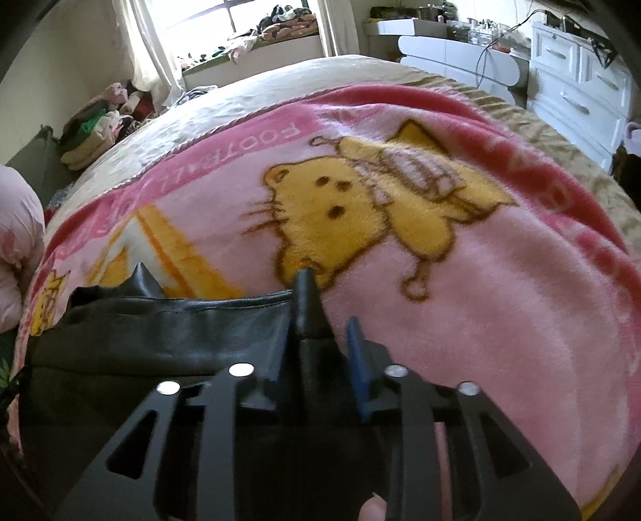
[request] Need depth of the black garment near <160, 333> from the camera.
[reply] About 12.4 cm from the camera.
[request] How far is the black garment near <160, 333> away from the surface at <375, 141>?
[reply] About 26.5 cm apart.
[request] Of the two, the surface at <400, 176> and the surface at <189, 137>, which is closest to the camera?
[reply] The surface at <400, 176> is the nearer one.
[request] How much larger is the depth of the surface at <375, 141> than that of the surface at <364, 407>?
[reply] Roughly 17.7 cm farther from the camera.
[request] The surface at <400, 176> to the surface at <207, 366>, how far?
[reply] Just about 19.9 cm.
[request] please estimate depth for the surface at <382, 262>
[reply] It's about 14.7 cm away.
